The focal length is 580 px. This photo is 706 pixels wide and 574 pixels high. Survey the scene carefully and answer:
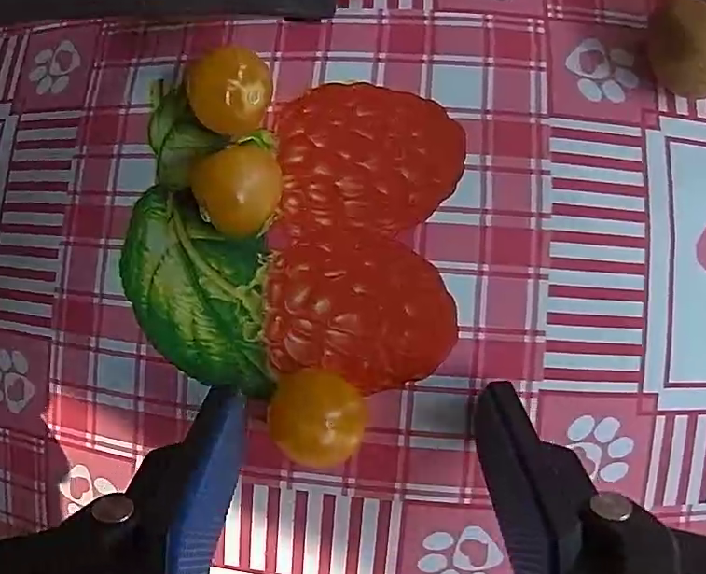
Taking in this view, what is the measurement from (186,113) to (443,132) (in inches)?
2.66

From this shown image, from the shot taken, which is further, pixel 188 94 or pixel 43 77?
pixel 43 77

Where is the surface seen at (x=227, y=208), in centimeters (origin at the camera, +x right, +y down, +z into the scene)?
(-2.8, -1.7, 12.4)

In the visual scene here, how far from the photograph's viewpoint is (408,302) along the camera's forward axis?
133 millimetres

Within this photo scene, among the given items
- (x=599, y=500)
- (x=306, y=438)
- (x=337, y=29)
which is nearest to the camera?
(x=599, y=500)

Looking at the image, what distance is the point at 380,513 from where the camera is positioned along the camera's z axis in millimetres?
130

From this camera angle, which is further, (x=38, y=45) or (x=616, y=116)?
(x=38, y=45)

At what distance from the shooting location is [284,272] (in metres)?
0.14

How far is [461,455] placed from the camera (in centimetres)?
12.8

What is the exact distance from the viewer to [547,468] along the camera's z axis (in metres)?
0.09

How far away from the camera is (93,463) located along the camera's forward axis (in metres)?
0.14

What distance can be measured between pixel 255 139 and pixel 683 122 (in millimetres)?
111

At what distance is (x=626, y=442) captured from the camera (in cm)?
12.3

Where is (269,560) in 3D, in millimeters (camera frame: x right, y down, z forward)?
(-21, 69, 132)

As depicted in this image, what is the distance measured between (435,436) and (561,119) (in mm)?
82

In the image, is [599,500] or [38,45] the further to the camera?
[38,45]

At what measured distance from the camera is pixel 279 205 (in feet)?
0.45

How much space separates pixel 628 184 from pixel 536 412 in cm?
5.9

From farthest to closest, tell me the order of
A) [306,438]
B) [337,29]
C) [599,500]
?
1. [337,29]
2. [306,438]
3. [599,500]

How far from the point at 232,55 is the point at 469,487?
11.5cm

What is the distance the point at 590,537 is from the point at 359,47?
12.3 centimetres

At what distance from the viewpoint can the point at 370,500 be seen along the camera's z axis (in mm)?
131

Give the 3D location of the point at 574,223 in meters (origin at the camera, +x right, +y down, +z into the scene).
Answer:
(0.052, -0.015, 0.129)
